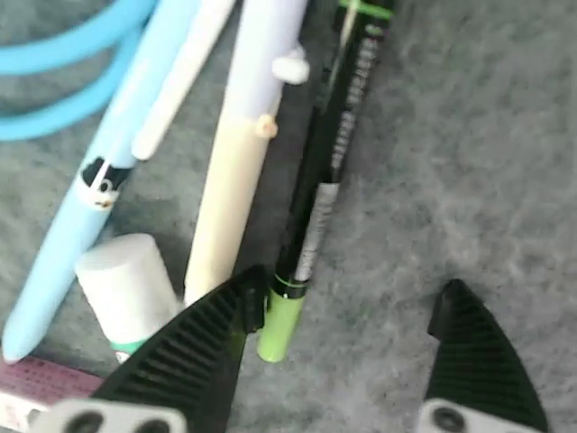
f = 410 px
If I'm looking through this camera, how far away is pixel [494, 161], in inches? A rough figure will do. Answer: About 4 in.
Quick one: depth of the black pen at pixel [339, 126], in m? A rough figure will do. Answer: About 0.10 m.
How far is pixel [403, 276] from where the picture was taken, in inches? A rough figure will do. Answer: About 5 in.
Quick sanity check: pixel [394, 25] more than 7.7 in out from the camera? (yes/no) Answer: No.
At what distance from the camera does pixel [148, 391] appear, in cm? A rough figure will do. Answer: About 8 cm.
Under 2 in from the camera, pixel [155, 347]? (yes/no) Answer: No.
